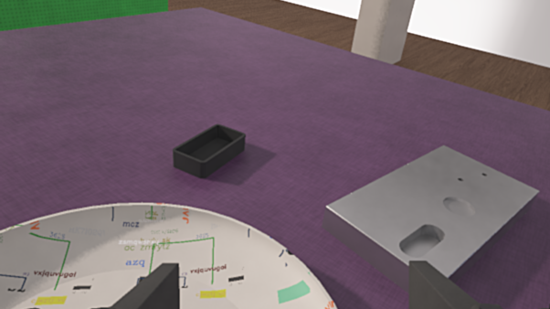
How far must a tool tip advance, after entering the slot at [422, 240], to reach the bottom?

11mm

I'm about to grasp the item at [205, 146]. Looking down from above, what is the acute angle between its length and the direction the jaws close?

63 degrees

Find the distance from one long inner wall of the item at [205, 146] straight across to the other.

36mm

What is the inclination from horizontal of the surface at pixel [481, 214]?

0 degrees

